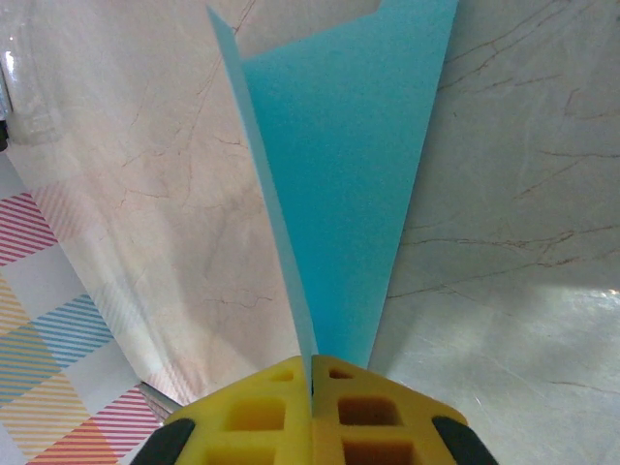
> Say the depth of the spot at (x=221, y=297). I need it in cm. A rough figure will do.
Its depth is about 22 centimeters.
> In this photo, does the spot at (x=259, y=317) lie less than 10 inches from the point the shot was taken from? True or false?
True
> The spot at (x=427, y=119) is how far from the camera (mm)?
That's 88 millimeters.
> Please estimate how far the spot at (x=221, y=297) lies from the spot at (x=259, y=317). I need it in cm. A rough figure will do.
It comes to 3 centimeters.
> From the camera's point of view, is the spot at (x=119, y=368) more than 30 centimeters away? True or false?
True
